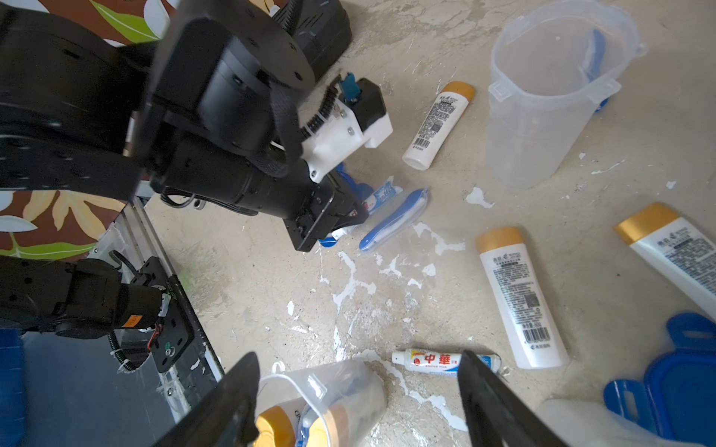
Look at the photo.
The spot at pixel column 261, row 208 — depth?
=> ~211 mm
The spot at pixel column 513, row 311 — depth?
=> ~230 mm
The spot at pixel column 148, row 339 — depth?
=> ~406 mm
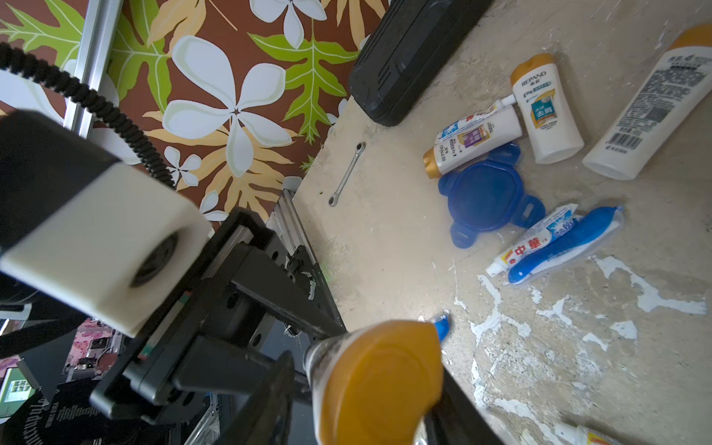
The spot at pixel column 430, row 60 — depth?
=> ~381 mm
The spot at pixel column 599, row 159 — depth?
=> ~224 mm
The spot at pixel column 128, row 230 — depth?
=> ~61 mm
